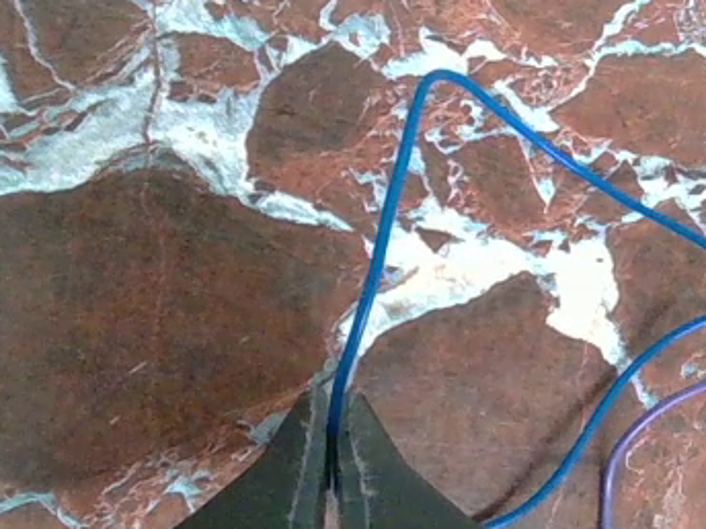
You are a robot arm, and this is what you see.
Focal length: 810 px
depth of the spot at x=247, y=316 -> Around 0.146 meters.
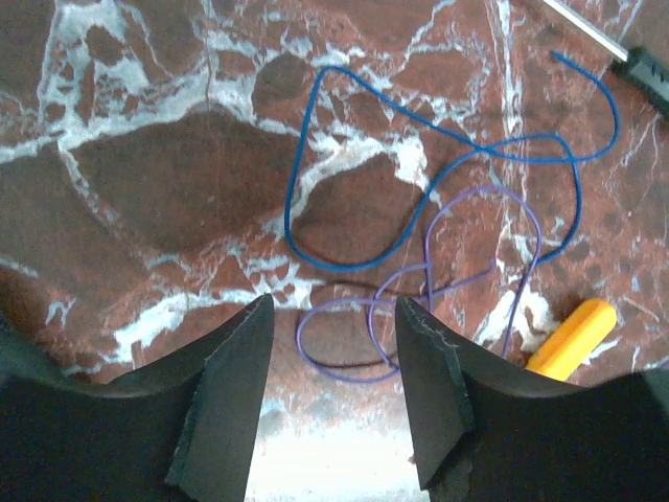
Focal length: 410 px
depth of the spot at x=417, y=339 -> Around 0.107 meters.
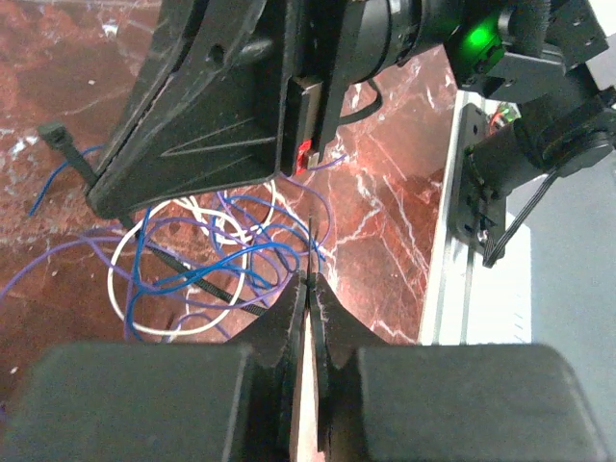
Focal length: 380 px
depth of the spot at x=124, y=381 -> Around 0.032 meters.
